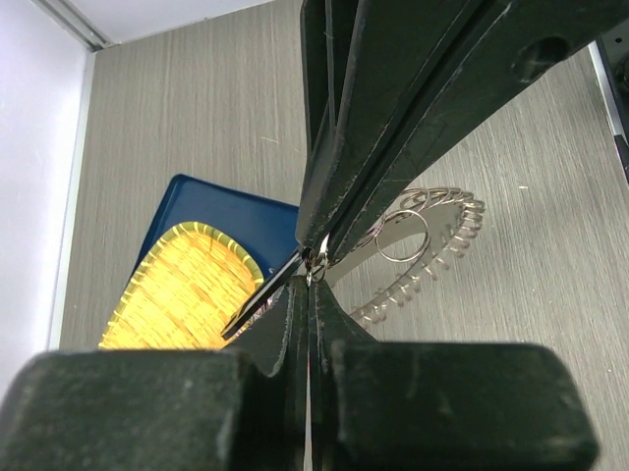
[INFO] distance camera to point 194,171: 53.6 centimeters
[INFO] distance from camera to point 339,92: 10.0 centimeters
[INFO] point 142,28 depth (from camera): 67.2 centimeters
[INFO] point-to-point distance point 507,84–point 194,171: 50.8 centimeters
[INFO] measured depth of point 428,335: 40.2 centimeters
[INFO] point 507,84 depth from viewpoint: 7.6 centimeters
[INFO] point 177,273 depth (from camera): 48.1 centimeters
